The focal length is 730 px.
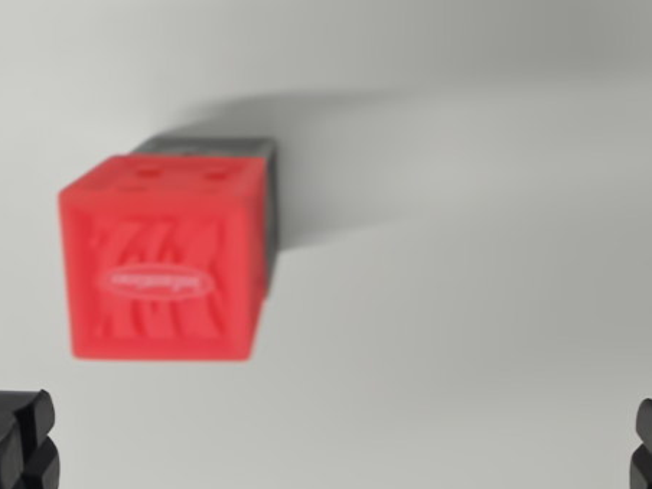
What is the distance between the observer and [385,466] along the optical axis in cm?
36.2

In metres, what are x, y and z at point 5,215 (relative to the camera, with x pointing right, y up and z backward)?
(-0.141, 0.013, -0.332)

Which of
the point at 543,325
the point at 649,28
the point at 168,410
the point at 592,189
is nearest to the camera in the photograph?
the point at 649,28

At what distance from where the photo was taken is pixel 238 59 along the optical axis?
1.000 ft

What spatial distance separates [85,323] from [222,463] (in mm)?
163

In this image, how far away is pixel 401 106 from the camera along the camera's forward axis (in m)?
0.307

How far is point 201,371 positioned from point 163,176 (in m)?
0.135

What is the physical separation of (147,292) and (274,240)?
9.9 cm

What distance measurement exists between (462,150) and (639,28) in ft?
0.284

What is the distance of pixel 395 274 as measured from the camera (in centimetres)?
33.1

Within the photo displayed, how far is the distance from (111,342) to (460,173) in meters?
0.162

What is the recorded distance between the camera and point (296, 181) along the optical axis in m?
0.320

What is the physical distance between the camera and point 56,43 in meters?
0.307

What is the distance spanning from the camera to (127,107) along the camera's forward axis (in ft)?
1.030

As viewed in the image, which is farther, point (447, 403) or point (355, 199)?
point (447, 403)

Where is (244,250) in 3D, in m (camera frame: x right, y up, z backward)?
(-0.024, -0.002, -0.220)

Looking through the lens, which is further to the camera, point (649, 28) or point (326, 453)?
point (326, 453)

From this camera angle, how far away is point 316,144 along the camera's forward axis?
314mm

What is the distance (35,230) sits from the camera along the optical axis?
1.094 feet

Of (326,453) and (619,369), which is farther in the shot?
(326,453)

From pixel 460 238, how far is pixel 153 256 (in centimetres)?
15.2

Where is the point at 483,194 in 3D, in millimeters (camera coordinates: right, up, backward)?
(69, 22, -317)

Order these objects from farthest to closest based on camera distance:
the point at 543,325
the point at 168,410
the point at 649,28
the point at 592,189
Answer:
1. the point at 168,410
2. the point at 543,325
3. the point at 592,189
4. the point at 649,28
